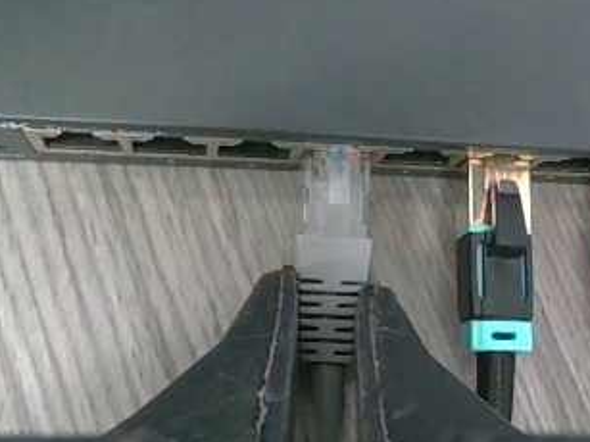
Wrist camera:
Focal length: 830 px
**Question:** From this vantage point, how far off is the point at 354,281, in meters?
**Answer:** 0.143

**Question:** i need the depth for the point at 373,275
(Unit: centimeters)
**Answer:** 15.6

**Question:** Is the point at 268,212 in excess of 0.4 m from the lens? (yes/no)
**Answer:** No

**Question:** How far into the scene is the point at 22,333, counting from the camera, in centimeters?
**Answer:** 14.8

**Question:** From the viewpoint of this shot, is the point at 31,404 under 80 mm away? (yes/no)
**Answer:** No

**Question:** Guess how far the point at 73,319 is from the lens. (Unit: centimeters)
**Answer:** 15.0

